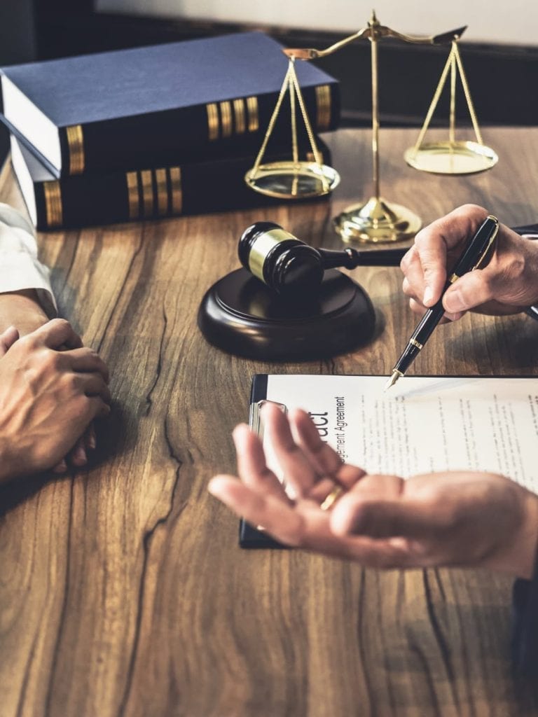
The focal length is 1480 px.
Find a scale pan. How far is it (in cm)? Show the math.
Position in the image: (293, 179)
Edge pixels: (244, 179), (339, 180)
Size in the image = sqrt((339 - 244)^2 + (180 - 179)^2) = 95 px
Real size ≈ 7.6 cm
Distance = focal length * real size / size in the image = 1480 * 7.6 / 95 = 118.4 cm
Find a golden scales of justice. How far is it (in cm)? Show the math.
Position in the image: (419, 155)
Edge pixels: (264, 193), (468, 96)
Size in the image = sqrt((468 - 264)^2 + (193 - 96)^2) = 226 px
Real size ≈ 18.3 cm
Distance = focal length * real size / size in the image = 1480 * 18.3 / 226 = 119.8 cm
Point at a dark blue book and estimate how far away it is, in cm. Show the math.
Position in the image: (138, 190)
Edge pixels: (24, 197), (329, 162)
Size in the image = sqrt((329 - 24)^2 + (197 - 162)^2) = 307 px
Real size ≈ 25.3 cm
Distance = focal length * real size / size in the image = 1480 * 25.3 / 307 = 122.0 cm
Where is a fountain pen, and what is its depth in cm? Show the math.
Position in the image: (436, 312)
Edge pixels: (386, 388), (497, 218)
Size in the image = sqrt((497 - 386)^2 + (388 - 218)^2) = 203 px
Real size ≈ 13.8 cm
Distance = focal length * real size / size in the image = 1480 * 13.8 / 203 = 100.6 cm
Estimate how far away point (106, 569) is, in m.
0.844
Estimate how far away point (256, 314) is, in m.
1.026
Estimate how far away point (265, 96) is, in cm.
120.9
